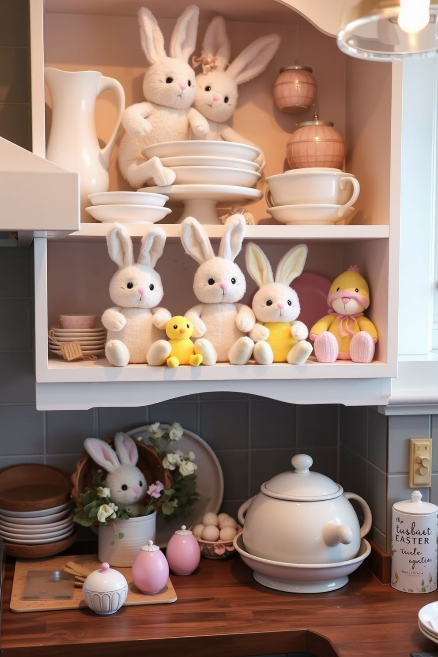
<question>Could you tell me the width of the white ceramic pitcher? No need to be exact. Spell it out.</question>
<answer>Thirteen centimetres.</answer>
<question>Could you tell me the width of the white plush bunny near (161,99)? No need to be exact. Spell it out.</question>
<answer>Sixteen centimetres.</answer>
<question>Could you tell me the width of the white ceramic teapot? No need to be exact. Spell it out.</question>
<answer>Twenty-five centimetres.</answer>
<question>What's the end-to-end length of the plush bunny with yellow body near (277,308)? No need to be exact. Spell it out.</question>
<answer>Twenty-two centimetres.</answer>
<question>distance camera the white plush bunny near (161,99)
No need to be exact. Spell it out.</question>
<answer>Two hundred thirteen centimetres.</answer>
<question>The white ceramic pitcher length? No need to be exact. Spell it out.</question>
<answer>Twenty-eight centimetres.</answer>
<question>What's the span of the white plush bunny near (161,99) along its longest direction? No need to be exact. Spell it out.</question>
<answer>Thirty-six centimetres.</answer>
